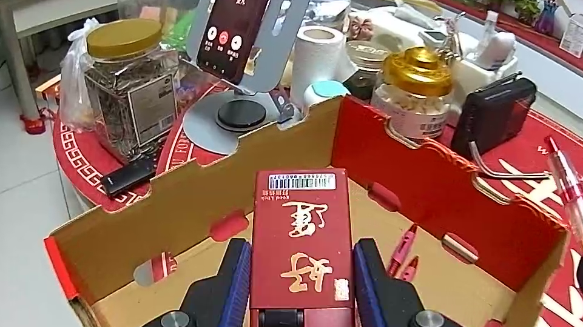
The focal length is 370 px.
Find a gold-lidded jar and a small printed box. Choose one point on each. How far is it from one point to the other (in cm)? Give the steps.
Gold-lidded jar: pixel (412, 91), depth ≈ 40.9 cm
Small printed box: pixel (301, 274), depth ≈ 11.4 cm
Gap across the image ≈ 17.0 cm
Depth gap = 40.9 - 11.4 = 29.5 cm
Total distance = sqrt(gap across the image^2 + depth gap^2) = sqrt(17.0^2 + 29.5^2) = 34.0 cm
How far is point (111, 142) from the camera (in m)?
0.49
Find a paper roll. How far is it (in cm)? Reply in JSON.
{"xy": [318, 48], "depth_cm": 44.4}
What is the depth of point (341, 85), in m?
0.49
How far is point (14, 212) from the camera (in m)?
0.83
